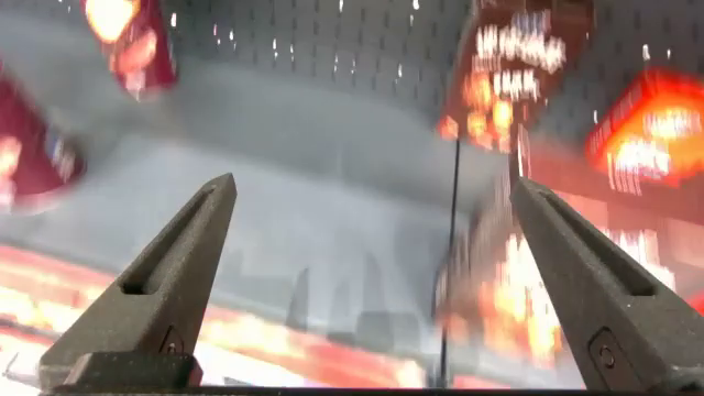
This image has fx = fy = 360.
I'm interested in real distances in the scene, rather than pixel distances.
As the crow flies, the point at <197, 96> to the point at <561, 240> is 16in.
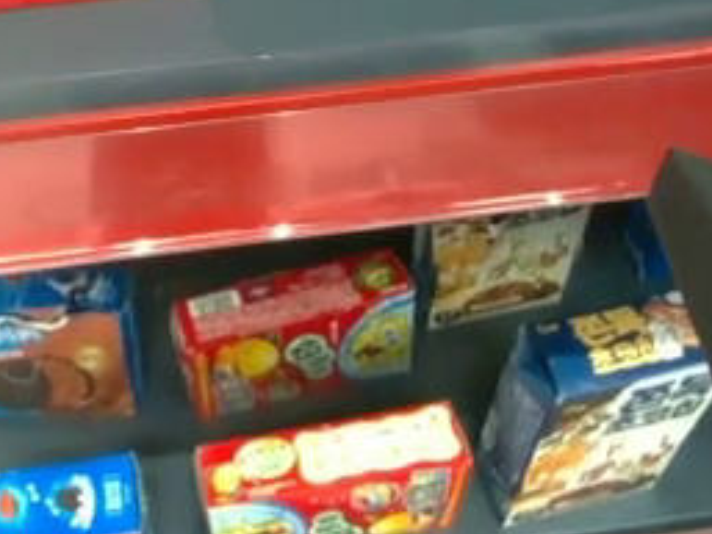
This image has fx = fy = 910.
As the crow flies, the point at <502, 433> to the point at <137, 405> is 9in.
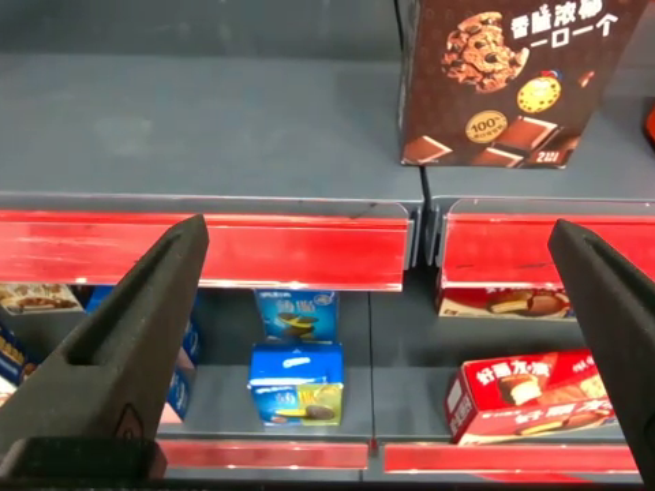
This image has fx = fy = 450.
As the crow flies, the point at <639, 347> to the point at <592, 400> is 18in.
